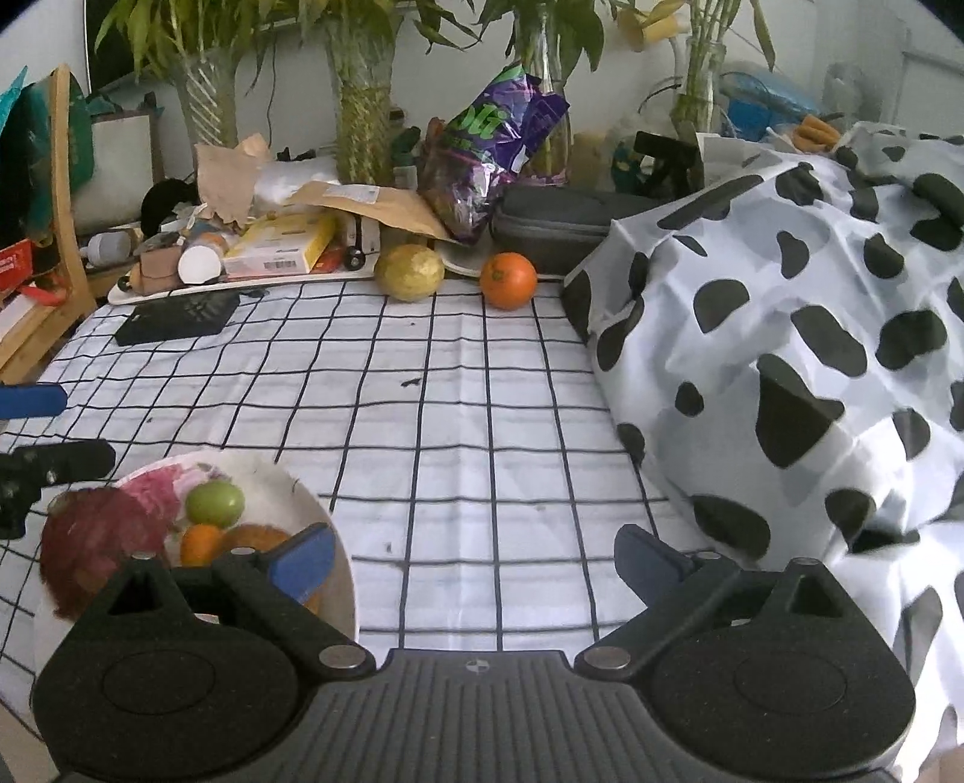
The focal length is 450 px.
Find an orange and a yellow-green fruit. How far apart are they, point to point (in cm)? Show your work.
Orange: at (507, 281), depth ~ 37.2 cm
Yellow-green fruit: at (410, 273), depth ~ 38.2 cm
Offset across the image ~ 8.6 cm
Depth offset = 38.2 - 37.2 = 1.0 cm
Distance = sqrt(offset across the image**2 + depth offset**2) = sqrt(8.6**2 + 1.0**2) = 8.7 cm
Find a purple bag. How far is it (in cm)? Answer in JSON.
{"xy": [480, 153], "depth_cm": 41.5}
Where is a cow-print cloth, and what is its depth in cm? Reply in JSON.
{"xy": [771, 327], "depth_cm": 26.5}
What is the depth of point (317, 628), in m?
0.062
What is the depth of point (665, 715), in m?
0.041
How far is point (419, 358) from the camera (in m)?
0.348
